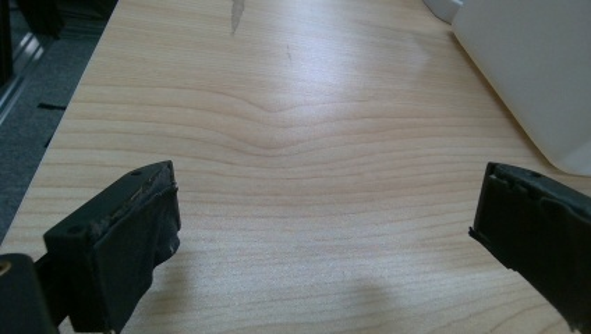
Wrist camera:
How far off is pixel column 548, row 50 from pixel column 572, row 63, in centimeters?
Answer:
1.6 cm
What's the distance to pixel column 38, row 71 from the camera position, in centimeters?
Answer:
91.4 cm
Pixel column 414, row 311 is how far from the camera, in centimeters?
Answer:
10.4 cm
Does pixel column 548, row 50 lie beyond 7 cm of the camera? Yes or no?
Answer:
Yes
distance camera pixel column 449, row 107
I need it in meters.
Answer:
0.186 m
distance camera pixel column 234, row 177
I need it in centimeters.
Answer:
12.1 cm
